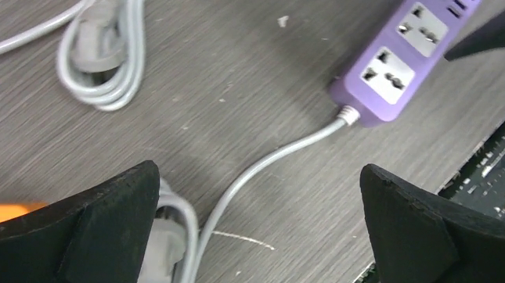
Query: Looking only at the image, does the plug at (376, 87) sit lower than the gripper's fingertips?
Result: no
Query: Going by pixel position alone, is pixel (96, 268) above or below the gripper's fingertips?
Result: below
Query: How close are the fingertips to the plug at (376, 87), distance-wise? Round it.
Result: 14 cm
